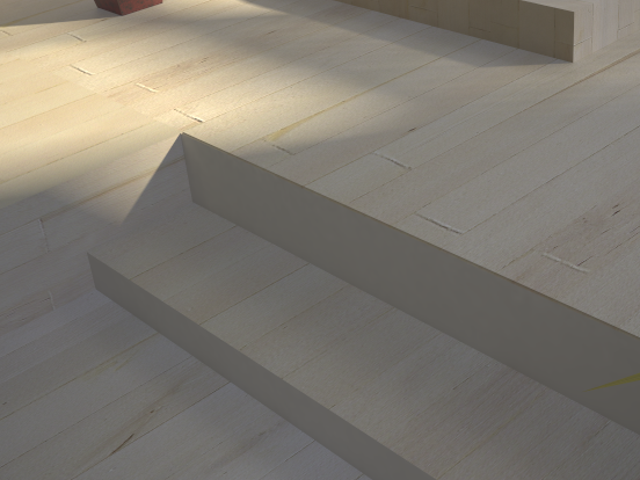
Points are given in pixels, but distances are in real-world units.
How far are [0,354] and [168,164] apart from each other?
521mm

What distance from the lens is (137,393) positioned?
191 centimetres

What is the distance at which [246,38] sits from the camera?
272cm

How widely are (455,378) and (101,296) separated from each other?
853mm

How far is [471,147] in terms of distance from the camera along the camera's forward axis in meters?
2.04

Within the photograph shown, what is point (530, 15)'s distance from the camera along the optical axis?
2.40 m

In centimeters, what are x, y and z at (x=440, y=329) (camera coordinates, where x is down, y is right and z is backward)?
(16, 21, -182)

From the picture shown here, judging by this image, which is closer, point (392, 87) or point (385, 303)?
point (385, 303)

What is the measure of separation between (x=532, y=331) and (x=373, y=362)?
29cm

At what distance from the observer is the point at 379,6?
2791 millimetres

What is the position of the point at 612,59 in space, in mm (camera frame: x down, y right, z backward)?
(-423, 687, -2362)

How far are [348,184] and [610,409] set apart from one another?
2.17 ft

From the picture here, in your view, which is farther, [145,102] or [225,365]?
[145,102]

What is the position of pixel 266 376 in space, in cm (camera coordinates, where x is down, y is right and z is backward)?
(23, -9, -179)

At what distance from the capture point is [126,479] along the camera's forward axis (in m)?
1.72

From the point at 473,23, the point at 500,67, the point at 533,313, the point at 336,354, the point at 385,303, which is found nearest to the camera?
the point at 533,313

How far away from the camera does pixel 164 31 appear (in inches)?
111

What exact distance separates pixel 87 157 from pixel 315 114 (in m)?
0.49

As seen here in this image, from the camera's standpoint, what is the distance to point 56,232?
2112 mm

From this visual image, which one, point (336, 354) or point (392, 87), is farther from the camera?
point (392, 87)

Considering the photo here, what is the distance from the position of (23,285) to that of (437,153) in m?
0.87

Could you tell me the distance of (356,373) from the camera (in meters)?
1.74

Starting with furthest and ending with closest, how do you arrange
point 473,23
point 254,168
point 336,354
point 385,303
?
1. point 473,23
2. point 254,168
3. point 385,303
4. point 336,354
